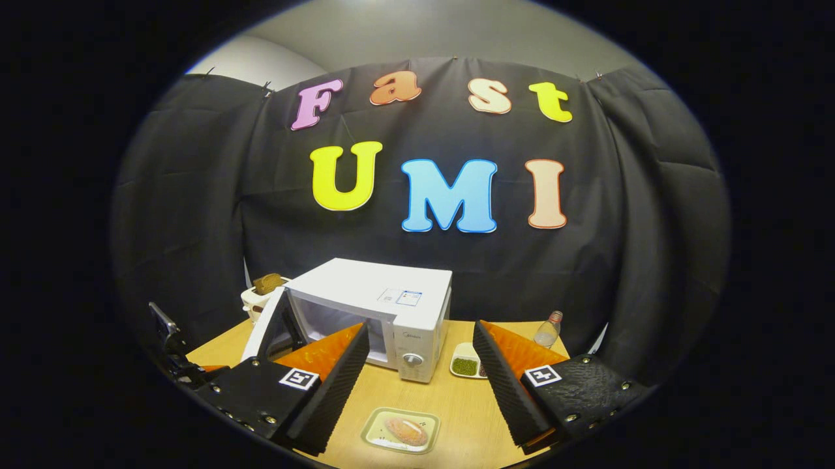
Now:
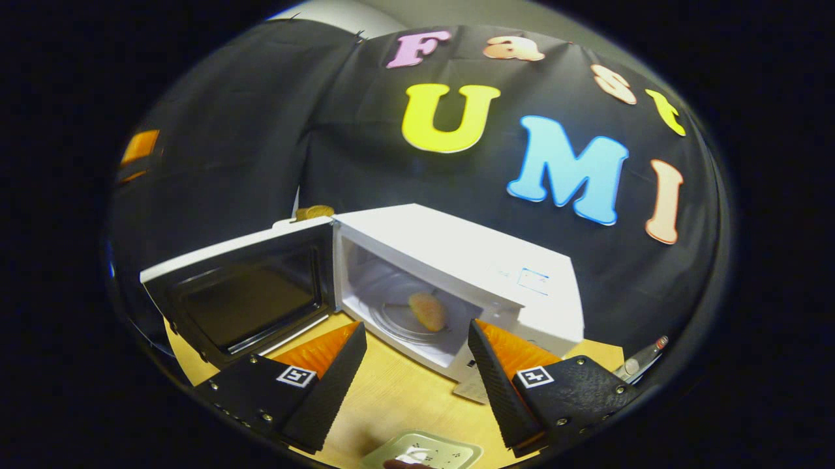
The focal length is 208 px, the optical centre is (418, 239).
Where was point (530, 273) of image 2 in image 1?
[411, 293]
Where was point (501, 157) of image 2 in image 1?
[393, 202]
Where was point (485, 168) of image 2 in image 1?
[383, 213]
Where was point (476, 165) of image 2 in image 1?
[375, 212]
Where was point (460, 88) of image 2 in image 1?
[351, 147]
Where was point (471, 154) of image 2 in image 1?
[370, 205]
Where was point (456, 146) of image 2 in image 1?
[356, 203]
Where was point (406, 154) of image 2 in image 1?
[321, 213]
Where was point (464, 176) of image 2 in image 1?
[367, 224]
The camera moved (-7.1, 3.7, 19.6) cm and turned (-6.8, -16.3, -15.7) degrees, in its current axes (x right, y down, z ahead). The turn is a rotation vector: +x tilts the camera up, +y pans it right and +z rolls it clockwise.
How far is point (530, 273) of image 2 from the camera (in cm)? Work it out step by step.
In image 1: (411, 293)
Lens distortion: too large to triangulate
Estimated depth: about 25.2 cm
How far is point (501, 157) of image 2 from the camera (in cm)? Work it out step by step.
In image 1: (393, 202)
Lens distortion: too large to triangulate
Estimated depth: about 49.8 cm
